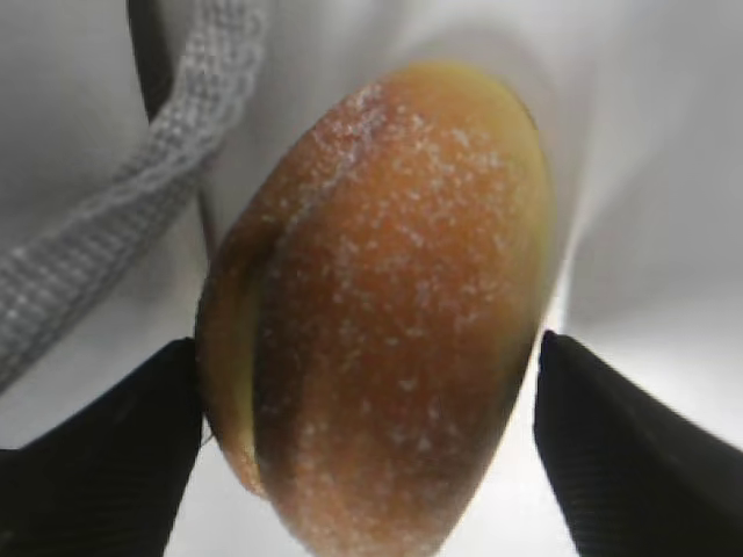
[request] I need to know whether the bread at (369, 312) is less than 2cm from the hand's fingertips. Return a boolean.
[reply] false
